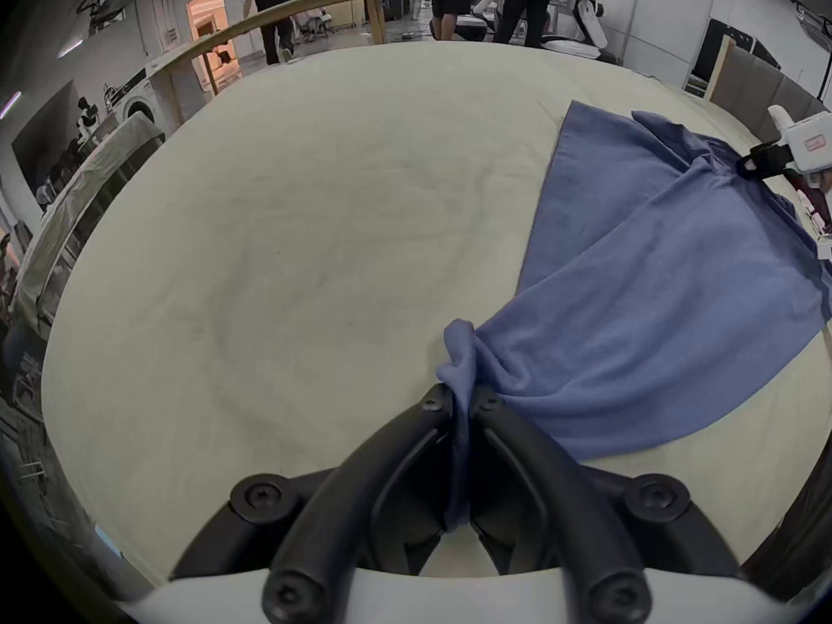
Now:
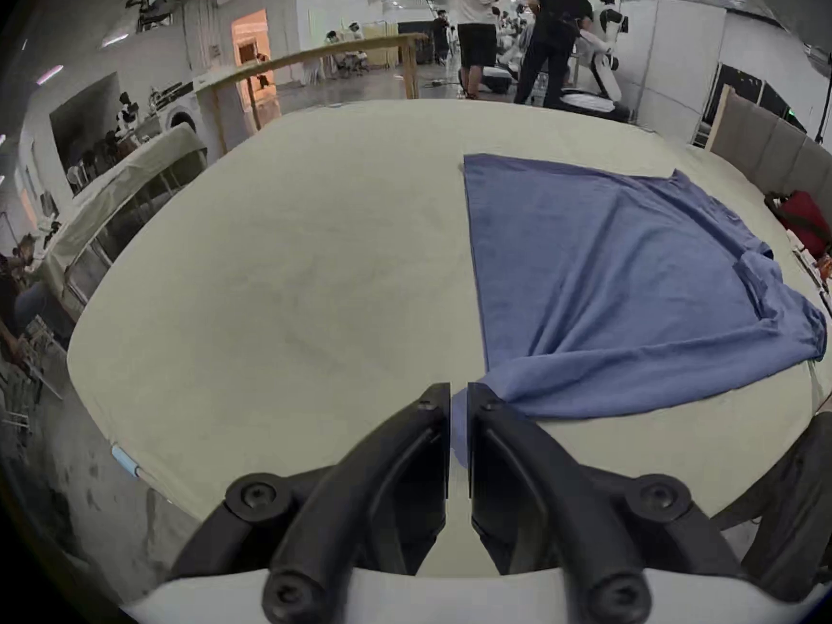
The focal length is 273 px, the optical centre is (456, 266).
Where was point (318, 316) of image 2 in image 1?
[254, 354]
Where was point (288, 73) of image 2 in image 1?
[249, 42]
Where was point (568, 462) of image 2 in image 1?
on the gripper
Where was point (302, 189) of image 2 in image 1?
[243, 156]
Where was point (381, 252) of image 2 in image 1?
[342, 231]
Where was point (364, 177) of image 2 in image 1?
[320, 128]
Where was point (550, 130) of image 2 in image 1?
[547, 68]
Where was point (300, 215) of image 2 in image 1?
[237, 190]
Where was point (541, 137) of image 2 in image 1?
[539, 74]
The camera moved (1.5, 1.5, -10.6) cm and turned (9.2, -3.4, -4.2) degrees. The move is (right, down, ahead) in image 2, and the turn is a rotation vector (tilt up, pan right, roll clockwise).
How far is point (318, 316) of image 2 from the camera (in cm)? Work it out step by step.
Match in image 1: (254, 354)
Lens distortion: too large to triangulate
Depth by eye: about 22.7 cm
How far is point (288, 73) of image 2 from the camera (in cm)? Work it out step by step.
Match in image 1: (249, 42)
Lens distortion: too large to triangulate
Depth by eye: about 449.7 cm
